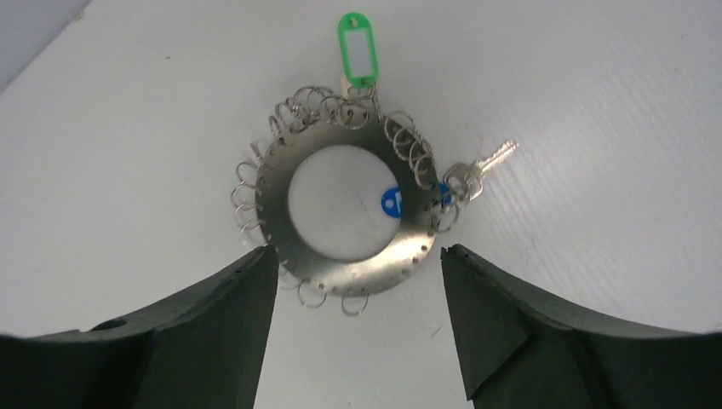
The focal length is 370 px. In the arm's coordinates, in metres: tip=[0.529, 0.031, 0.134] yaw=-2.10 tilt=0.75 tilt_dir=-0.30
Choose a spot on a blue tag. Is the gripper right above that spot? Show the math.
Blue tag: pixel (392, 196)
Where the gripper would land: (395, 206)
Gap right in the picture ≈ -0.003 m
Gap up in the picture ≈ 0.007 m
Picture right, in the arm's axes = (cos(yaw), sin(yaw)) = (cos(-2.10), sin(-2.10)) = (-0.505, -0.863)
Picture up, in the arm's axes = (-sin(yaw), cos(yaw)) = (0.863, -0.505)
Move = gap right × picture right + gap up × picture up = -0.003 × (-0.505, -0.863) + 0.007 × (0.863, -0.505) = (0.008, -0.001) m
Goal = tip + move = (0.529, 0.031) + (0.008, -0.001) = (0.537, 0.030) m
Length of the move = √(0.008² + (-0.001)²) = 0.008 m
Lined up (within 0.02 m)? 0.008 < 0.02, so yes
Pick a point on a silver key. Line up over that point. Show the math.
Silver key: pixel (465, 175)
Where the gripper would land: (395, 206)
Gap right in the picture ≈ 0.049 m
Gap up in the picture ≈ 0.024 m
Picture right, in the arm's axes = (cos(yaw), sin(yaw)) = (cos(-2.10), sin(-2.10)) = (-0.505, -0.863)
Picture up, in the arm's axes = (-sin(yaw), cos(yaw)) = (0.863, -0.505)
Move = gap right × picture right + gap up × picture up = 0.049 × (-0.505, -0.863) + 0.024 × (0.863, -0.505) = (-0.004, -0.054) m
Goal = tip + move = (0.529, 0.031) + (-0.004, -0.054) = (0.525, -0.023) m
Length of the move = √((-0.004)² + (-0.054)²) = 0.054 m
Already lined up (within 0.02 m)? 0.054 ≥ 0.02, so no
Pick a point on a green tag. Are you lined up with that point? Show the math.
Green tag: pixel (354, 25)
Where the gripper would land: (395, 206)
Gap right in the picture ≈ -0.030 m
Gap up in the picture ≈ 0.126 m
Picture right, in the arm's axes = (cos(yaw), sin(yaw)) = (cos(-2.10), sin(-2.10)) = (-0.505, -0.863)
Picture up, in the arm's axes = (-sin(yaw), cos(yaw)) = (0.863, -0.505)
Move = gap right × picture right + gap up × picture up = -0.030 × (-0.505, -0.863) + 0.126 × (0.863, -0.505) = (0.124, -0.038) m
Goal = tip + move = (0.529, 0.031) + (0.124, -0.038) = (0.653, -0.007) m
Length of the move = √(0.124² + (-0.038)²) = 0.130 m
Lined up (within 0.02 m)? 0.130 ≥ 0.02, so no
